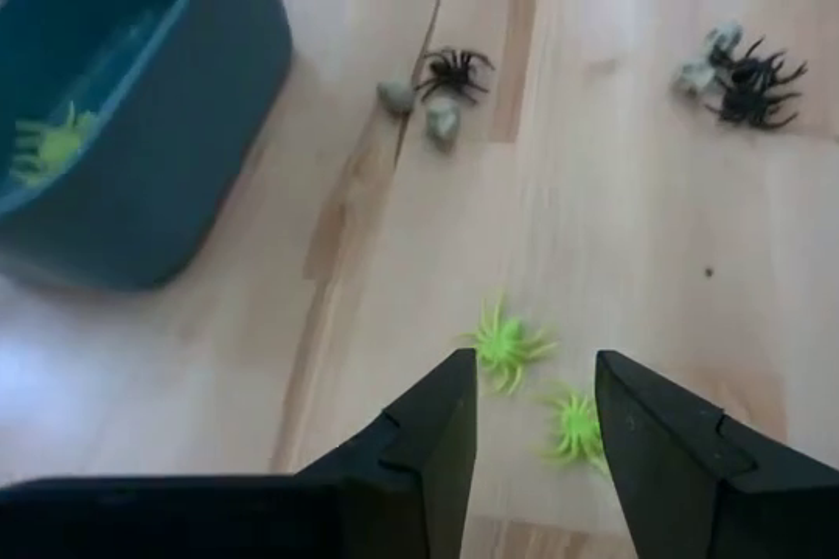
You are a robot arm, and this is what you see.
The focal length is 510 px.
up-down alignment to the lime green spider trinket at (47, 145), tool frame (millimeters) = up by 40
end effector to the lime green spider trinket at (47, 145) axial (millimeters) = 100
gripper aim correction toward the teal bin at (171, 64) (millimeters) = left by 103, up by 66
the lime green spider trinket at (47, 145) lateral offset from jaws (millimeters) = left by 180
the teal bin forward offset from the gripper tips along the gripper's axis (millimeters) = 59
